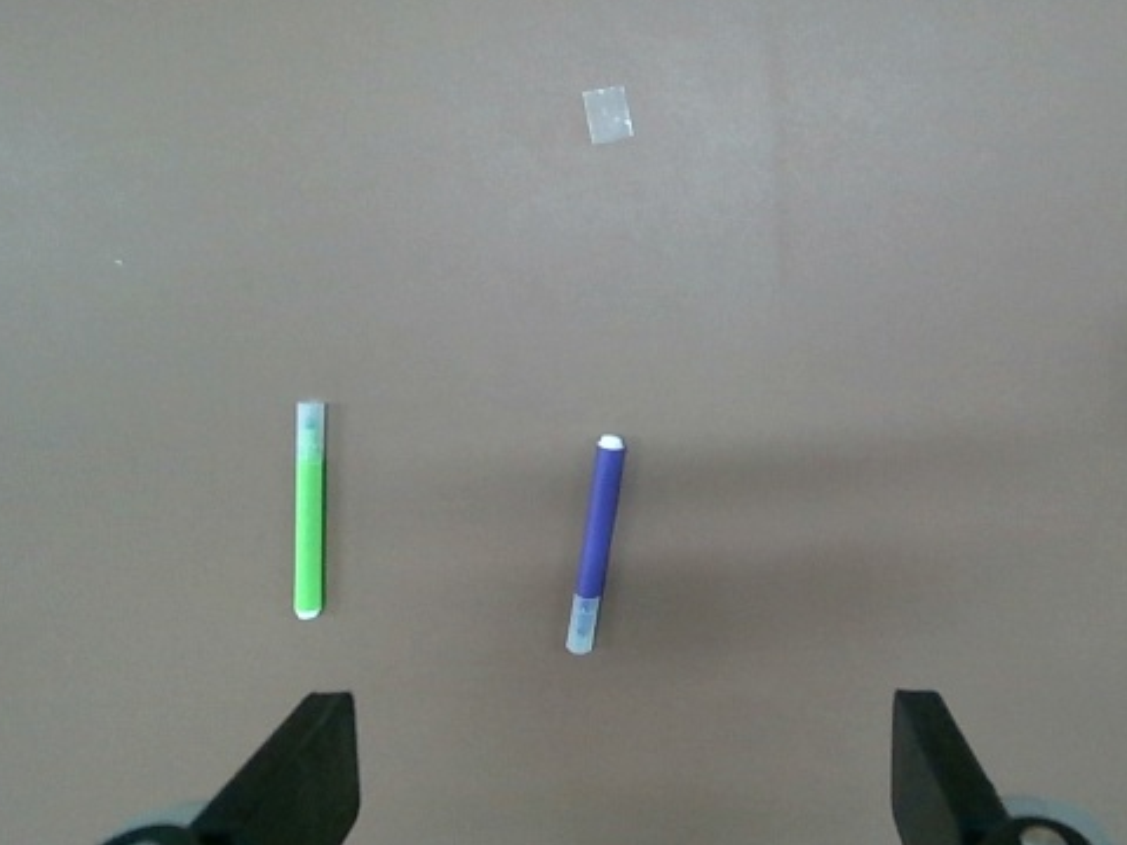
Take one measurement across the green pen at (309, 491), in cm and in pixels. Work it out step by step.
True size ~ 13.1 cm
Edges: (308, 618), (311, 402)
Apparent size = sqrt((311 - 308)**2 + (618 - 402)**2) = 216 px
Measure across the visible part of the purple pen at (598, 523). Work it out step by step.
True size ~ 13.4 cm
Edges: (579, 654), (612, 438)
Apparent size = sqrt((612 - 579)**2 + (654 - 438)**2) = 219 px
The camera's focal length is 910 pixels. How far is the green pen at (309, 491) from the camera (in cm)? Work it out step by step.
Distance from the camera = focal length * true size / apparent size = 910 * 13.1 / 216 = 55.2 cm
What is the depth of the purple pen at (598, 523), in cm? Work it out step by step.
Distance from the camera = focal length * true size / apparent size = 910 * 13.4 / 219 = 55.7 cm
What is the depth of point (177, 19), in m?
0.512
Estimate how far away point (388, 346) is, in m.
0.530
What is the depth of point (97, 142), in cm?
52.2
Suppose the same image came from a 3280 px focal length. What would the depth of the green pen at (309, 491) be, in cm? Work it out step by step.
Distance from the camera = focal length * true size / apparent size = 3280 * 13.1 / 216 = 198.9 cm
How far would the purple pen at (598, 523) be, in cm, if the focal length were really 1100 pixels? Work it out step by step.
Distance from the camera = focal length * true size / apparent size = 1100 * 13.4 / 219 = 67.3 cm
